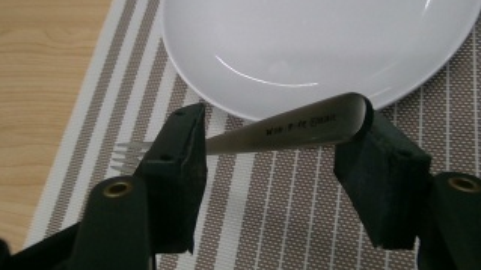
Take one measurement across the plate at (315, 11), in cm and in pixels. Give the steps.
True span ≈ 18.6 cm
Opposite edges: (163, 22), (474, 22)
Span in pixels = 474 − 163 = 311 px
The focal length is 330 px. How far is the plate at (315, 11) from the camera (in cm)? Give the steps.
Distance from the camera = focal length × true span ÷ span in pixels = 330 × 18.6 ÷ 311 = 19.7 cm
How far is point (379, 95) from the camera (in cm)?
17.3
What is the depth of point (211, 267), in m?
0.182
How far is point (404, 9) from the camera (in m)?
0.197
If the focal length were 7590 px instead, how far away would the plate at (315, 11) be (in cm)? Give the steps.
Distance from the camera = focal length × true span ÷ span in pixels = 7590 × 18.6 ÷ 311 = 453.9 cm
